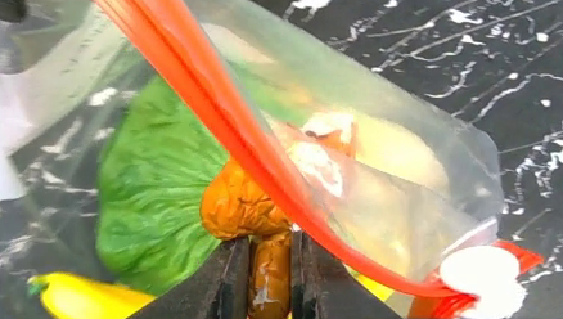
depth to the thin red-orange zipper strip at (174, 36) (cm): 8.9
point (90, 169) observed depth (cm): 37.9
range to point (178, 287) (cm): 10.0
